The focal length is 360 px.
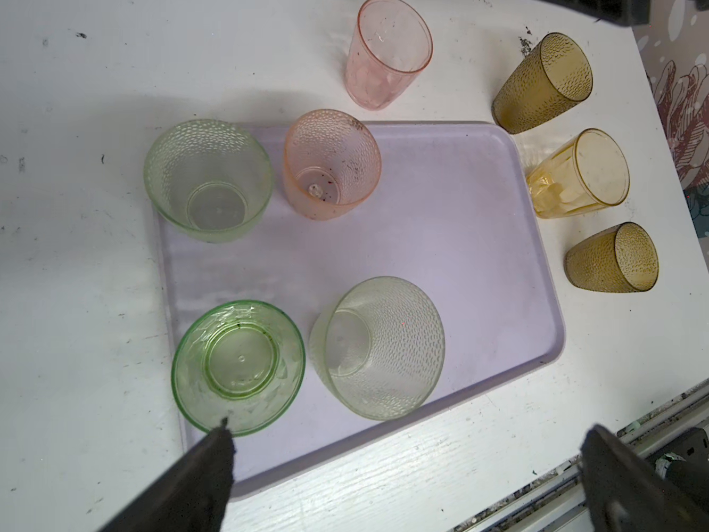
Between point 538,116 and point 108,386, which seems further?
point 538,116

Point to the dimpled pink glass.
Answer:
[331,164]

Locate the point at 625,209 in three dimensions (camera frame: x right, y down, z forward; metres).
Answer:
(0.398, -0.077, 0.472)

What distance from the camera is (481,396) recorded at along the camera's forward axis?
0.363m

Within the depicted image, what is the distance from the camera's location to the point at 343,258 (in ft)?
1.123

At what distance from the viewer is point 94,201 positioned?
0.979ft

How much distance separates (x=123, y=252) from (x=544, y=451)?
43.0 cm

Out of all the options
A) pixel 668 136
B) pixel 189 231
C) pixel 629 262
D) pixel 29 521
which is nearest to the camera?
pixel 189 231

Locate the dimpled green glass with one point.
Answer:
(206,181)

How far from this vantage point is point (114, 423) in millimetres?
283

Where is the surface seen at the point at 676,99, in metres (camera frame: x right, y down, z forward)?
(0.585, -0.281, 0.556)

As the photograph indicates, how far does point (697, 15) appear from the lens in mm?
503

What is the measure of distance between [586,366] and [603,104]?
37.6 centimetres

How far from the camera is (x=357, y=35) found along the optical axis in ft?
0.971

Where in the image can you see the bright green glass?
(238, 367)

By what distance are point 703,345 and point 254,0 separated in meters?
0.727

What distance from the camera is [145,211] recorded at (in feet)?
1.006

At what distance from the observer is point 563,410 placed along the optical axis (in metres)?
0.388

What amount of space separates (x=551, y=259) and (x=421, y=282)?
186 mm

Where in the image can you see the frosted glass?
(378, 348)
